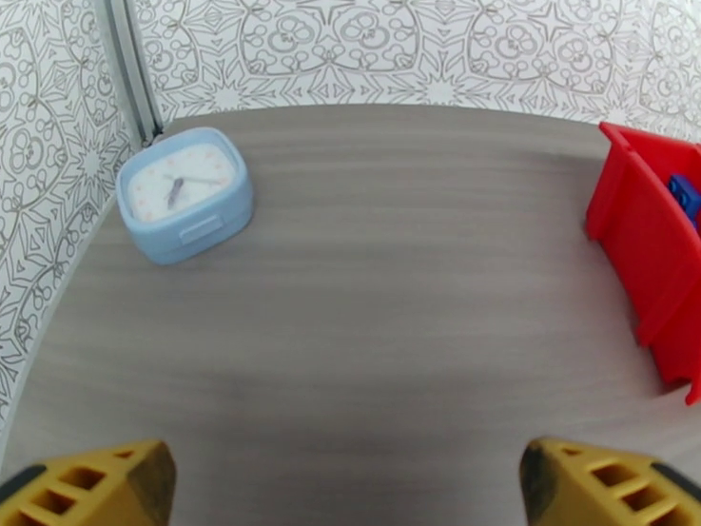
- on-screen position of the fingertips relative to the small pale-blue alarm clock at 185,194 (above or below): below
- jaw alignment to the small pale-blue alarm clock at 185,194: left: 10 centimeters, up: 2 centimeters
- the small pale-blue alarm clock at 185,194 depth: 25 centimeters
